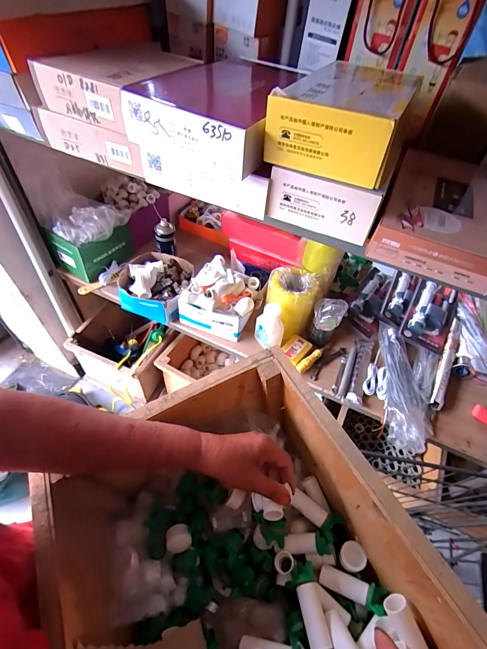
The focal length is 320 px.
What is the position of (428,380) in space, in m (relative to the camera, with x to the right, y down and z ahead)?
(0.530, 0.160, 0.906)

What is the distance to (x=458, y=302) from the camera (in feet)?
3.58

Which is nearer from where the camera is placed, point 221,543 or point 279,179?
point 221,543

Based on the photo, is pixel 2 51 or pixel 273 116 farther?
pixel 2 51

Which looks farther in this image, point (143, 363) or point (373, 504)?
point (143, 363)

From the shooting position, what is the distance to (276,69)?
73.1 cm

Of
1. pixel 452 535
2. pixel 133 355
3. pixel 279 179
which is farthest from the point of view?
pixel 133 355

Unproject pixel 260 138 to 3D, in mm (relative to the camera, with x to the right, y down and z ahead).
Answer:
(25, -267, 473)

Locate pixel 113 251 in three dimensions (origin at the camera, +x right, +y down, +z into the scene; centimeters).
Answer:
(-43.0, -24.0, 110.6)

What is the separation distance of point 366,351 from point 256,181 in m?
0.66

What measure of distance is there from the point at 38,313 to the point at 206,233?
680 mm

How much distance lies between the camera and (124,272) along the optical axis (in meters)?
1.03

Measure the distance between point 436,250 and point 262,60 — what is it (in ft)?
1.93

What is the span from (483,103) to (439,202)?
292 mm

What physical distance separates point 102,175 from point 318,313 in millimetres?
843

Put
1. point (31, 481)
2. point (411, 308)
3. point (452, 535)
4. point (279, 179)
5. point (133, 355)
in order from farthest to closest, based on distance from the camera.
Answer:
point (133, 355) → point (411, 308) → point (452, 535) → point (279, 179) → point (31, 481)

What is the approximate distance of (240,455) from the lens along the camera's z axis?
353 millimetres

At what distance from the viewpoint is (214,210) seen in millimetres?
1266

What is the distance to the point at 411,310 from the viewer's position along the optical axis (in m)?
1.04

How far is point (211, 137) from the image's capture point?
466 mm

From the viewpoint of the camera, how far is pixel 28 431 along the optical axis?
0.955ft

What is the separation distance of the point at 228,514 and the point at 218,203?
19.38 inches

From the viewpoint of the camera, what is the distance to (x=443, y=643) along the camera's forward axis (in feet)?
0.94
